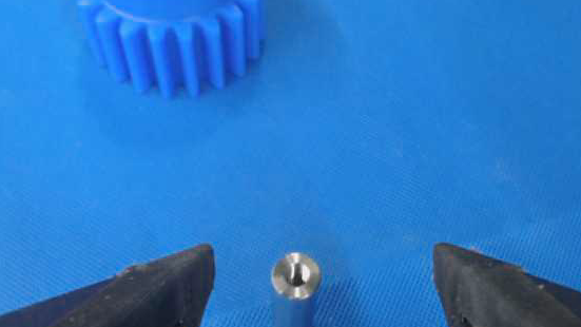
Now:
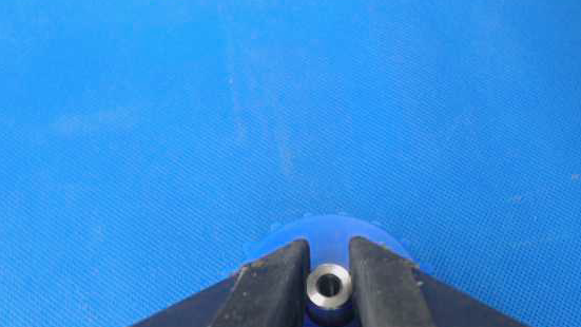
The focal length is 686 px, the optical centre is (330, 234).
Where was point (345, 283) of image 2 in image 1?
moved
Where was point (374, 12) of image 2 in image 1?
out of view
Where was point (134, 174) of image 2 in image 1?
out of view
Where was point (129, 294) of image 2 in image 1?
[14, 0]
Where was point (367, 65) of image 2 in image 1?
out of view
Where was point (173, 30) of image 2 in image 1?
out of view
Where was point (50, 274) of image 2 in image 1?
out of view
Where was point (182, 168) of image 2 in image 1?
out of view
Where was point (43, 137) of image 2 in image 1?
out of view
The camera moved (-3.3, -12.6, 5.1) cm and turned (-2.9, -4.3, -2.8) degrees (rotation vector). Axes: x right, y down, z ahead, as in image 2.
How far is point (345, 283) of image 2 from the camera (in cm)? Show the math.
Same point in image 1: it moved, so can't triangulate
Estimated depth ≈ 15.5 cm
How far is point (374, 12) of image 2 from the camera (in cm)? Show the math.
Same point in image 1: out of view, so can't triangulate
Estimated depth ≈ 26.6 cm
